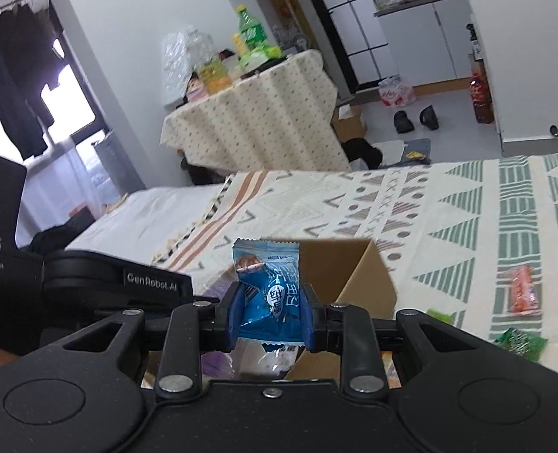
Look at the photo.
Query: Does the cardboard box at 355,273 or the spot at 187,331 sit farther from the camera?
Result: the cardboard box at 355,273
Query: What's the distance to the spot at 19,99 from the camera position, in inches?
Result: about 56.9 inches
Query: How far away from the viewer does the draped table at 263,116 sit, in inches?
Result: about 34.0 inches
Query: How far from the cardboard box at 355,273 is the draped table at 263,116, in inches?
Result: about 28.0 inches
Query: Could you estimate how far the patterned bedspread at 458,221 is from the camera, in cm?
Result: about 39.1 centimetres
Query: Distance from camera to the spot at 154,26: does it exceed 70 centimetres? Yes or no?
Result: yes
